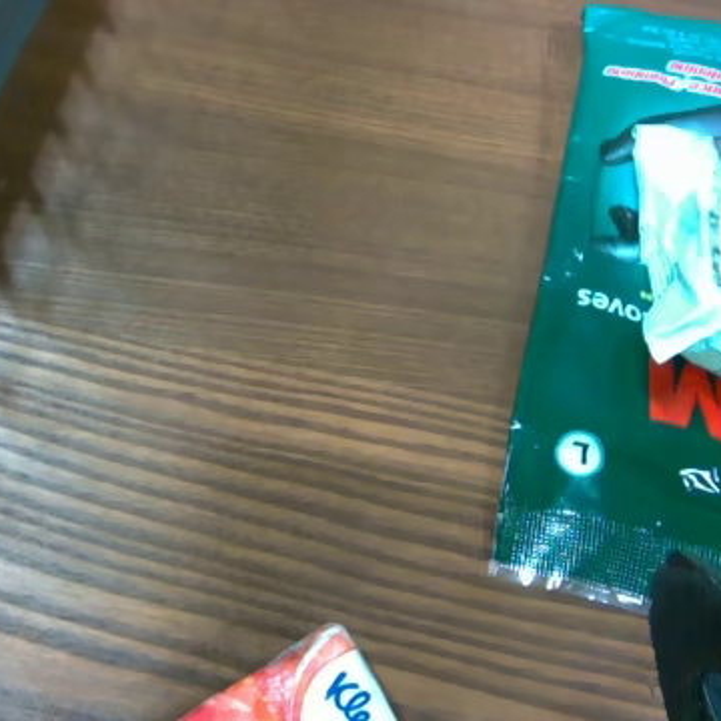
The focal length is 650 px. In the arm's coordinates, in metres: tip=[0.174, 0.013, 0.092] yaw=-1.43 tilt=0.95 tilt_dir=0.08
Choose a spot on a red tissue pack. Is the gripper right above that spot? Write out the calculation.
Red tissue pack: pixel (313, 687)
Where the gripper would land: (277, 649)
Gap right in the picture ≈ 0.010 m
Gap up in the picture ≈ -0.010 m
Picture right, in the arm's axes = (cos(yaw), sin(yaw)) = (cos(-1.43), sin(-1.43)) = (0.140, -0.990)
Picture up, in the arm's axes = (-sin(yaw), cos(yaw)) = (0.990, 0.140)
Move = gap right × picture right + gap up × picture up = 0.010 × (0.140, -0.990) + (-0.010) × (0.990, 0.140) = (-0.009, -0.011) m
Target = tip + move = (0.174, 0.013) + (-0.009, -0.011) = (0.165, 0.002) m
Distance to move = √((-0.009)² + (-0.011)²) = 0.014 m
Lined up (within 0.02 m)? 0.014 < 0.02, so yes
